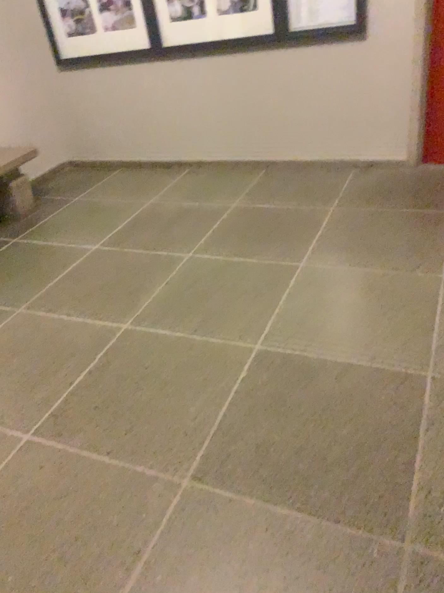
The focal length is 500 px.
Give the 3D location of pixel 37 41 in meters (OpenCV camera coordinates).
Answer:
(-1.53, -2.11, 4.14)

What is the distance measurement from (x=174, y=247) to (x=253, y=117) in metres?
1.37

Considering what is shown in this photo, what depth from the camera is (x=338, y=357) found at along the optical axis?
202 centimetres

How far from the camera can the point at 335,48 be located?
128 inches

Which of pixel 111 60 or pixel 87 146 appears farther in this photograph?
pixel 87 146

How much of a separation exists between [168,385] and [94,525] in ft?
2.00

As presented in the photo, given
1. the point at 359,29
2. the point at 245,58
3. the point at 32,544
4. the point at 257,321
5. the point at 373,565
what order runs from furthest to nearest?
1. the point at 245,58
2. the point at 359,29
3. the point at 257,321
4. the point at 32,544
5. the point at 373,565

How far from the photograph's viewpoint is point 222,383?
199 cm

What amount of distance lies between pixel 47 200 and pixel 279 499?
331 centimetres

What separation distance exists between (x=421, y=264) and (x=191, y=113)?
228 centimetres

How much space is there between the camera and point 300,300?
94.0 inches

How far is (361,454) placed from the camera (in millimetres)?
1621

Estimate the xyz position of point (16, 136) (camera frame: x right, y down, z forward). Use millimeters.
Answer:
(-1722, -1336, 4183)

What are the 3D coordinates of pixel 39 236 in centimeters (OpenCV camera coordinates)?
(-127, -42, 349)

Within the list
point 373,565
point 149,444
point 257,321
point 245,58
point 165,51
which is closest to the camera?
point 373,565

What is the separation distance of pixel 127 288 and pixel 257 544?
1602 mm

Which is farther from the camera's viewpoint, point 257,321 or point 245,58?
point 245,58

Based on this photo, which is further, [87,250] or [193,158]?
[193,158]

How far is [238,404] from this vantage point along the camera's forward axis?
188 cm

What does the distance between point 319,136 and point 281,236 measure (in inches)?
43.1

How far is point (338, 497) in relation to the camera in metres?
1.51

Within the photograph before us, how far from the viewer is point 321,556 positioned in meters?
1.37

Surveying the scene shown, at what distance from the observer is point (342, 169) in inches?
141
